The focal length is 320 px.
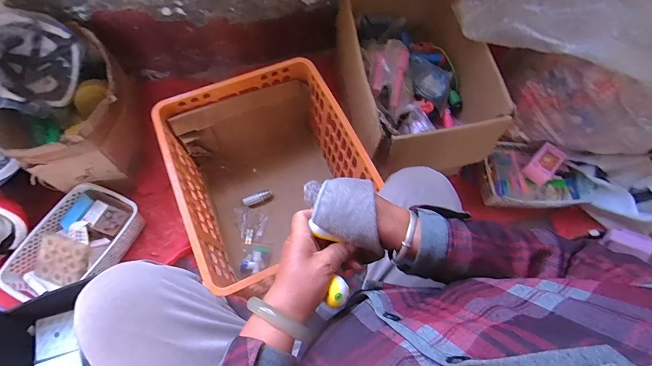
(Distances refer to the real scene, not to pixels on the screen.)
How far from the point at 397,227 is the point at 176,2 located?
946 mm

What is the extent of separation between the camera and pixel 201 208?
29.40 inches

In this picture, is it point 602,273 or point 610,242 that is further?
point 610,242

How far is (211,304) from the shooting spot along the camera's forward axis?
17.80 inches

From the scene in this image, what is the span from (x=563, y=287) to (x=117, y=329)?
46.1 centimetres

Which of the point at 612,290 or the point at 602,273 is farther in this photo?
the point at 602,273

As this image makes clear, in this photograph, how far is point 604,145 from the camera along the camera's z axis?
0.78 metres

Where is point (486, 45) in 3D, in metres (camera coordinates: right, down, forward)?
(0.415, -0.356, 0.817)

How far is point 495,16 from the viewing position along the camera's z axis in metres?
0.79

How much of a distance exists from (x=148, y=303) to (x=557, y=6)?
3.103 ft

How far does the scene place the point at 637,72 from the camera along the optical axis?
0.62m

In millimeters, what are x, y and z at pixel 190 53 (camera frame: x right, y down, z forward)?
(-454, -436, 1061)

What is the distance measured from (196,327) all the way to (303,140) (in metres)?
0.69

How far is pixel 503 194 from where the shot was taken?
0.87 meters

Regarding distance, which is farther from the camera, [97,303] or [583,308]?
[97,303]

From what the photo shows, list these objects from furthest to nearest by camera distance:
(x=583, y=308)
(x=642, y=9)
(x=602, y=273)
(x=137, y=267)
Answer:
1. (x=642, y=9)
2. (x=137, y=267)
3. (x=602, y=273)
4. (x=583, y=308)

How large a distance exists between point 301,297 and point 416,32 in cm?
103.2

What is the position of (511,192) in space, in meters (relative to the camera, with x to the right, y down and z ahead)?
(0.519, 0.025, 0.885)

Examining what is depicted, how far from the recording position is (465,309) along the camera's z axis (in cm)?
27.0

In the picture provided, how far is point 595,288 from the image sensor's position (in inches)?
10.05

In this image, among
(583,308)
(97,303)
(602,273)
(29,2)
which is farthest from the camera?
(29,2)

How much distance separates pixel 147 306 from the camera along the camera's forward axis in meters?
0.39

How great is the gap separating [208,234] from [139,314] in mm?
324
